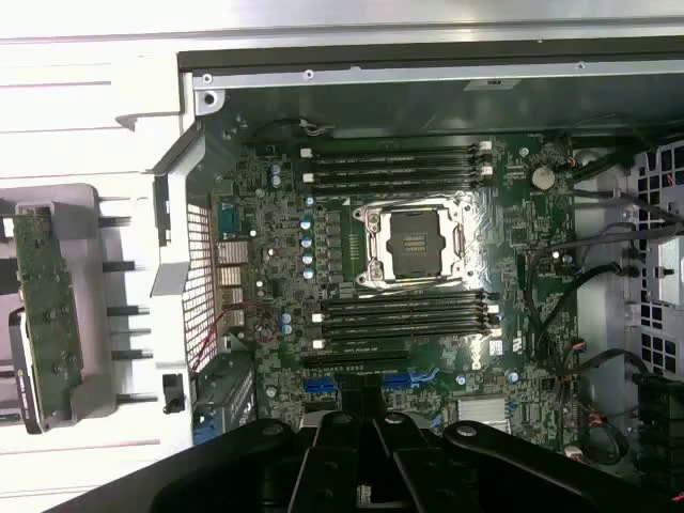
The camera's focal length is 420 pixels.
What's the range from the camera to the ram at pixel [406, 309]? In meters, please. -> About 0.365 m.
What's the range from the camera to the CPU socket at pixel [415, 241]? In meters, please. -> About 0.362 m.
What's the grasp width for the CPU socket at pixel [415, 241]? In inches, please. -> About 3.3 in.
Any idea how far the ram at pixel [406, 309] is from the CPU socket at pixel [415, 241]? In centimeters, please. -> About 6.0 cm.
